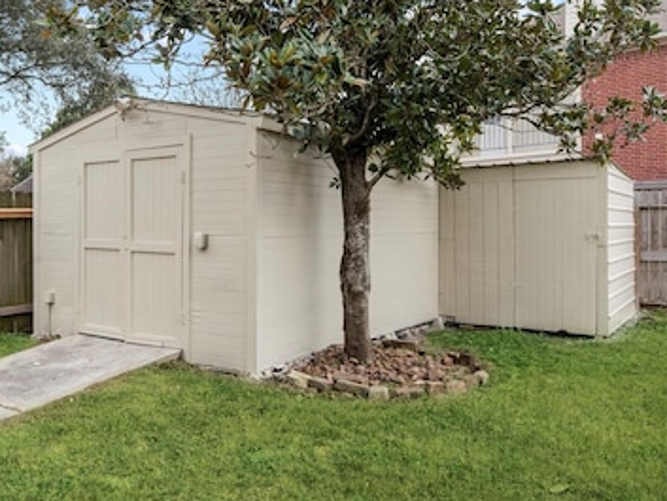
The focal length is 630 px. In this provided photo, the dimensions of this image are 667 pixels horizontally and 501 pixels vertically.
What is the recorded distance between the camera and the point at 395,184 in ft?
22.7

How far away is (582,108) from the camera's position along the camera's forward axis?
5.65 m

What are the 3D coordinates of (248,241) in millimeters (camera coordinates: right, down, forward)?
(-670, -78, 4904)

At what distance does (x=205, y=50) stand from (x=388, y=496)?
3229 millimetres

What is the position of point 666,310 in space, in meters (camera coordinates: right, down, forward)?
(4.28, 0.76, 8.54)

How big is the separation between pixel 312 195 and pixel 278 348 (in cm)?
138

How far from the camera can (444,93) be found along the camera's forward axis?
4.70 metres

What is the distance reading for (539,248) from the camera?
277 inches

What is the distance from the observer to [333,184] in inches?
219

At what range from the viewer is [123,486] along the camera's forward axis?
3114 millimetres

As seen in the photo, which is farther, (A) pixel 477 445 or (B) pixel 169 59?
(B) pixel 169 59

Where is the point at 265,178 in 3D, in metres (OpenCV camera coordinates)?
(-0.55, -0.58, 4.99)

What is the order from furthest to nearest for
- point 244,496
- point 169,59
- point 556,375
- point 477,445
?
1. point 556,375
2. point 169,59
3. point 477,445
4. point 244,496

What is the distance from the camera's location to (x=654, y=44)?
4.85 m

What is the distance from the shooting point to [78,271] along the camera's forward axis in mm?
6039

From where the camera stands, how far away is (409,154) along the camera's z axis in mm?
5115

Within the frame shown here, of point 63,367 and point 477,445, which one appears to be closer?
point 477,445

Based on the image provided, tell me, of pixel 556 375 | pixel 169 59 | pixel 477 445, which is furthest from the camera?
pixel 556 375

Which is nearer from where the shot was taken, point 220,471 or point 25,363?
point 220,471

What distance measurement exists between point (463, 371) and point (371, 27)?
2906 mm

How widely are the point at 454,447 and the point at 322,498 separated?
97cm

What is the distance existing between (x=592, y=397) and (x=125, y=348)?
147 inches

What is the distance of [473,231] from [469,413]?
11.8ft
